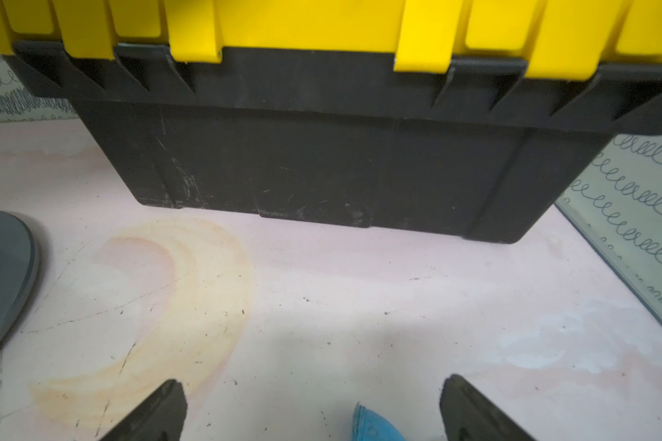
In the wrist image, what vertical offset does the toolbox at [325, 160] have from the end effector's pointing axis?
up: 5.1 cm
How much farther forward along the tool axis is the toolbox than the fingertips?
12.1 cm
